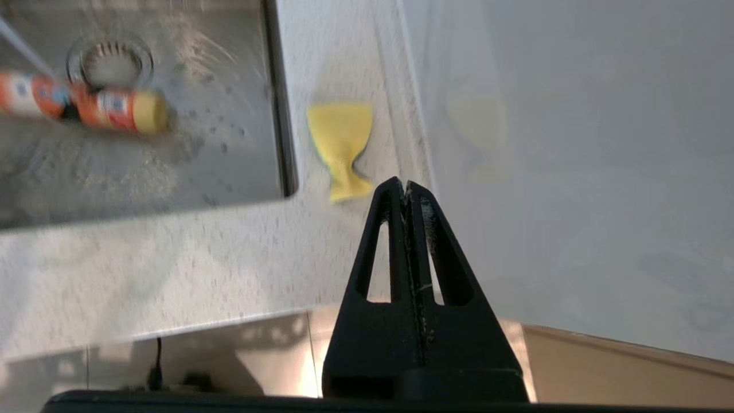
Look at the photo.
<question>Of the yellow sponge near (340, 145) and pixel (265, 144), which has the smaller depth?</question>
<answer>the yellow sponge near (340, 145)</answer>
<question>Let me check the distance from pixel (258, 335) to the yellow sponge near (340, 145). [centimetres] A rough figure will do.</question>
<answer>92cm</answer>
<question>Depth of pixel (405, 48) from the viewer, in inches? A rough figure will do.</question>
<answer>14in</answer>
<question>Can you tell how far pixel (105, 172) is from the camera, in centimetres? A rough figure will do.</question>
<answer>55cm</answer>
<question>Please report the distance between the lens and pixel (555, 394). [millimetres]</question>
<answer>1153mm</answer>
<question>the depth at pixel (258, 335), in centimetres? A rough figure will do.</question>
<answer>110cm</answer>
